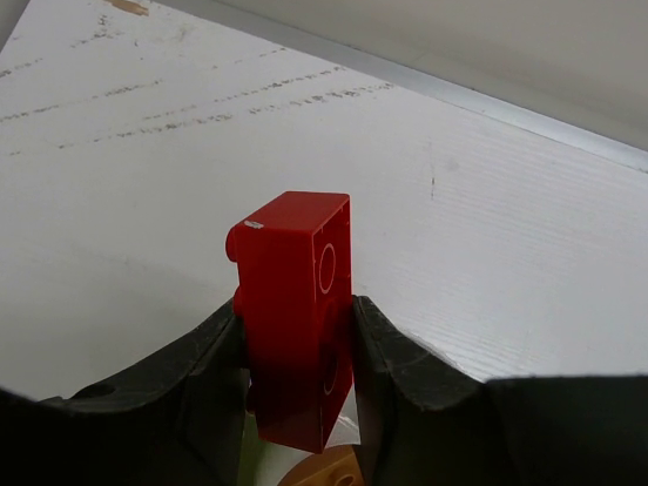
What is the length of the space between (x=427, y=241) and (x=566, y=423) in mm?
274

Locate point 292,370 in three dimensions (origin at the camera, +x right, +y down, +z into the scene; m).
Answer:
(-0.008, 0.032, 0.116)

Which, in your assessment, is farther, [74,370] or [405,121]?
[405,121]

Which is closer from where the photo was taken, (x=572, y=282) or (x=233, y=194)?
(x=233, y=194)

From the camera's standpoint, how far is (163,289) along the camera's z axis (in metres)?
0.268

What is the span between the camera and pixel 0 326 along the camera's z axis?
25.0cm

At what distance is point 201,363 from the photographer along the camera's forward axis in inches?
3.52

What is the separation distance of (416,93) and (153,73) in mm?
179

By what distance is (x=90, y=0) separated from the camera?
308mm

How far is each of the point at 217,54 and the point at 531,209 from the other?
23.9 centimetres

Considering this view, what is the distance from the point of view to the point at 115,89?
295 millimetres

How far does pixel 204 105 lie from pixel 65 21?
0.356ft

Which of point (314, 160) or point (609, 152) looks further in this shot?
point (609, 152)

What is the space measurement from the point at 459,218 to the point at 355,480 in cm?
19.0

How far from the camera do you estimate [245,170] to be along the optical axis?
294mm

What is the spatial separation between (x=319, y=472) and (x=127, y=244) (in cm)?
17.8

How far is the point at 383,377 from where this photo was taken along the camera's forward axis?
0.081 m

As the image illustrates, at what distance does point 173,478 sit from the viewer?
0.068 m

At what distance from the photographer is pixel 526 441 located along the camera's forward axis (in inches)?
1.25

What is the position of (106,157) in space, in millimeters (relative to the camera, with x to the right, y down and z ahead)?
(-135, -53, 283)

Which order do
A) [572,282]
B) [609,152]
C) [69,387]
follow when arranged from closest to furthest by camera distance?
[69,387] → [572,282] → [609,152]

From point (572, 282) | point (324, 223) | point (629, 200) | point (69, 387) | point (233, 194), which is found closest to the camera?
point (324, 223)

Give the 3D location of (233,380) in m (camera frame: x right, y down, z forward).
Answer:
(-0.023, 0.034, 0.112)
